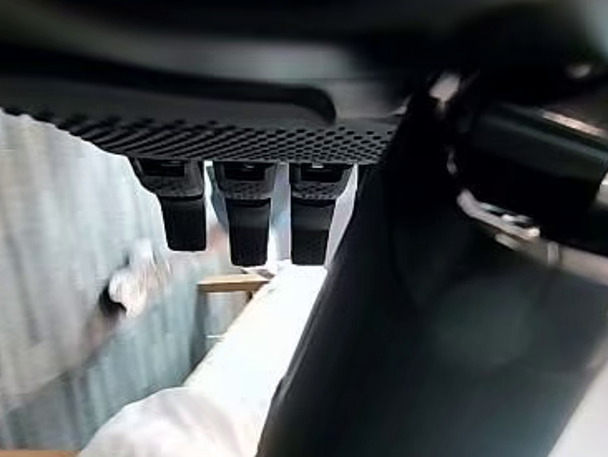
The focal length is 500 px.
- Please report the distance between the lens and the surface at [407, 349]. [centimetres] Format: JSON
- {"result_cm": 6.9}
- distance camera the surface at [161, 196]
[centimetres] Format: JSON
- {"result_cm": 15.5}
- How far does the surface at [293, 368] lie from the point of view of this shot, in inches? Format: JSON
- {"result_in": 3.3}
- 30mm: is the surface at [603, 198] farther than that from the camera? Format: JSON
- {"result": true}
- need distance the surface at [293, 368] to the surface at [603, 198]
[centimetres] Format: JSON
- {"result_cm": 5.3}
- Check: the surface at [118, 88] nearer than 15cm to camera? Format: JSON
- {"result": true}
